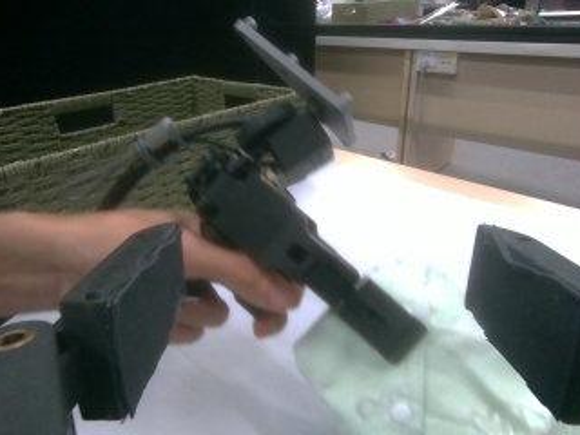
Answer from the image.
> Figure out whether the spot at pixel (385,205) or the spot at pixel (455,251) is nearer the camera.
The spot at pixel (455,251).
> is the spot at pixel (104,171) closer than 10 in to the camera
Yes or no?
No.
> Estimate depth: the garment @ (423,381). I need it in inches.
Roughly 7.4 in.
